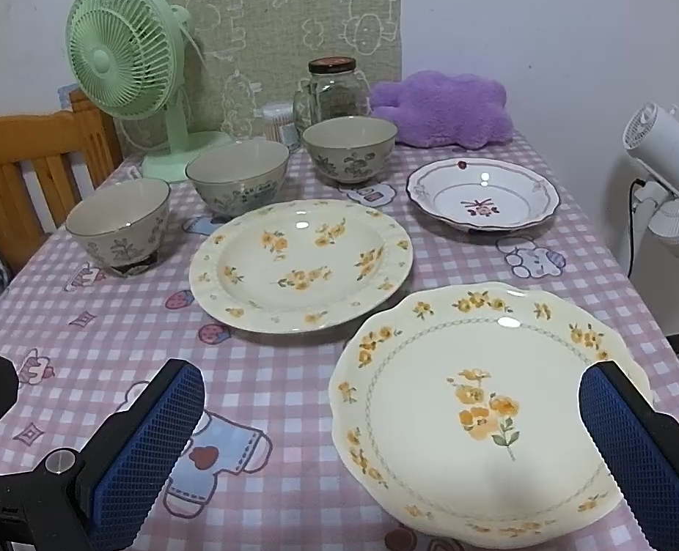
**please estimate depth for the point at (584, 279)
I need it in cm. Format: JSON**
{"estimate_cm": 39.1}

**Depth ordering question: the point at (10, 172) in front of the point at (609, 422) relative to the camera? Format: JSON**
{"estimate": false}

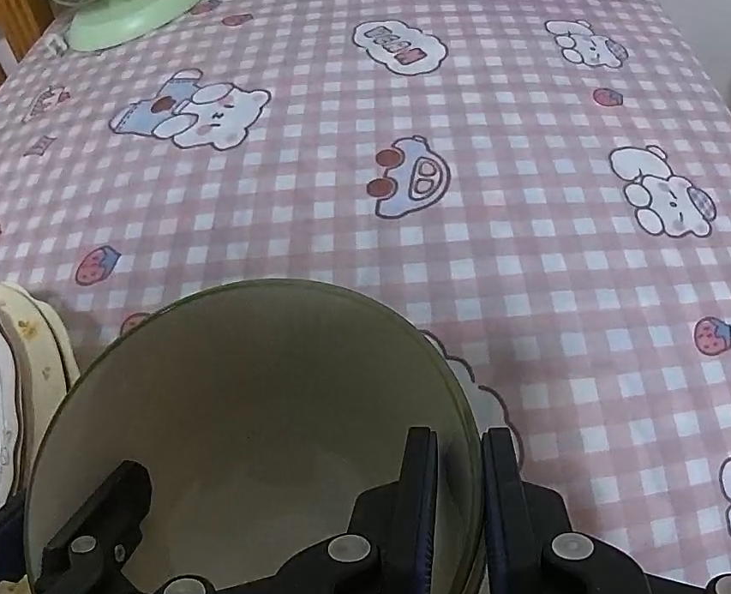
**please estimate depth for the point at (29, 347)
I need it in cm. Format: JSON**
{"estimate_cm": 21.9}

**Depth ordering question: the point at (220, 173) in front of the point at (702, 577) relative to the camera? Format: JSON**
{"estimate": false}

